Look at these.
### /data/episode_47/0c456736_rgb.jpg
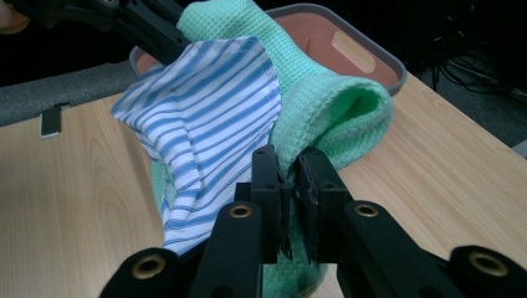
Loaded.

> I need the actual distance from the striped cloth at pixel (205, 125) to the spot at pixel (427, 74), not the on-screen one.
174.6 cm
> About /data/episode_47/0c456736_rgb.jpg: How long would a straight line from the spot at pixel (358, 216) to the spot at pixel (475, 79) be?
192.7 cm
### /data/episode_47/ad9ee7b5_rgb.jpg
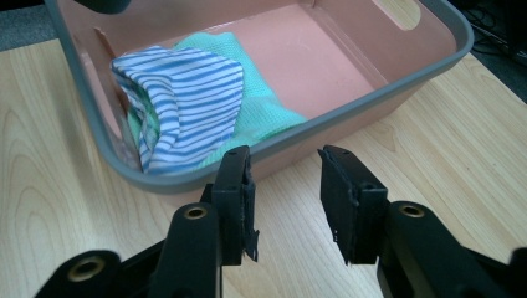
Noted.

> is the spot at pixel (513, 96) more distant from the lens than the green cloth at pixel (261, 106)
Yes
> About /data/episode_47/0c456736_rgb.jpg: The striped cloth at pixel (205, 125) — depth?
13.5 cm
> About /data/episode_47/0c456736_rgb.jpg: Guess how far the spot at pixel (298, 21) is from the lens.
39.4 cm
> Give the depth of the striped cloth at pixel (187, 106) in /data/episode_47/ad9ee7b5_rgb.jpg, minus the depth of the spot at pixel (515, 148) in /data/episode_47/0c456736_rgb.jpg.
-101.4 cm
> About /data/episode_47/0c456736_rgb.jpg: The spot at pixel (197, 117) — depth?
13.6 cm
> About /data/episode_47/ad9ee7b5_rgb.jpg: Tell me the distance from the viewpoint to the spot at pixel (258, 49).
28.9 cm
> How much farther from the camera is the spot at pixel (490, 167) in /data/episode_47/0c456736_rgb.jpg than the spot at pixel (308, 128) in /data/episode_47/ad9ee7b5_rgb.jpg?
18.2 cm
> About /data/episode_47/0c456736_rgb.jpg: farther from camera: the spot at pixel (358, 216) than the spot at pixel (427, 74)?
No
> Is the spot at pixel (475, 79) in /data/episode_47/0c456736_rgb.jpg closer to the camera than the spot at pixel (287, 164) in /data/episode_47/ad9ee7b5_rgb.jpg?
No
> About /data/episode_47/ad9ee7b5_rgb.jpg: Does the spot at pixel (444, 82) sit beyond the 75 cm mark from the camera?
No
